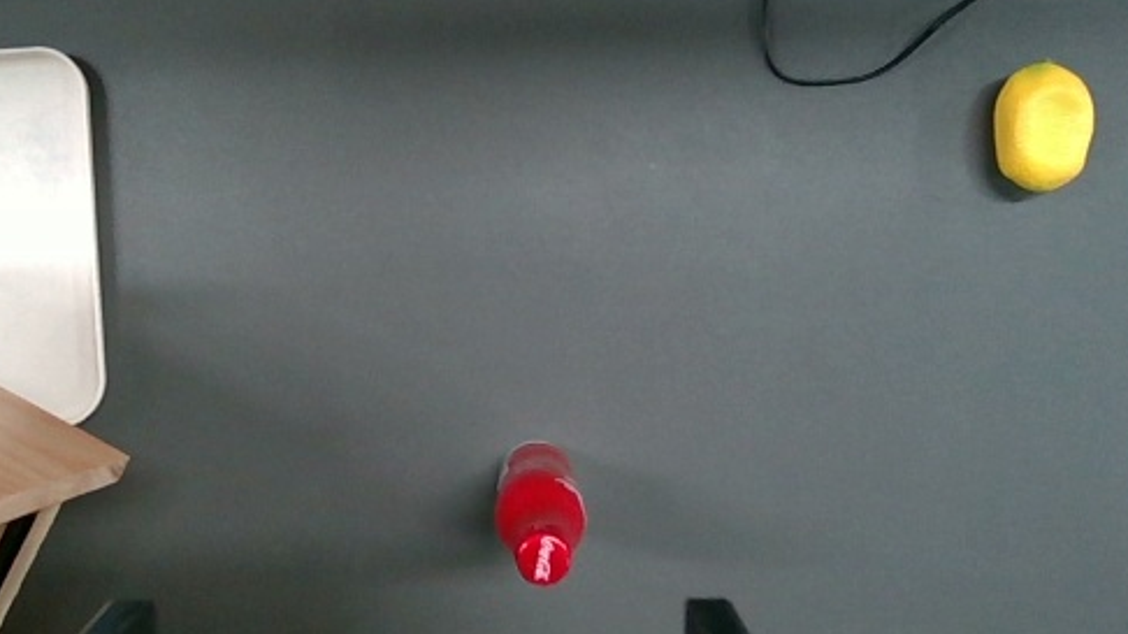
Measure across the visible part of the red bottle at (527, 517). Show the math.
Physical size ~ 4.9 cm
Edge pixels: (497, 528), (580, 500)
Size in the image = sqrt((580 - 497)**2 + (528 - 500)**2) = 88 px
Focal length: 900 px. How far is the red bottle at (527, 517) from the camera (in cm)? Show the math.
Depth = focal length * physical size / size in the image = 900 * 4.9 / 88 = 50.1 cm
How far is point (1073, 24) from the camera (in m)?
0.602
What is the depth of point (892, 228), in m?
0.611
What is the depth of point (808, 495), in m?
0.619
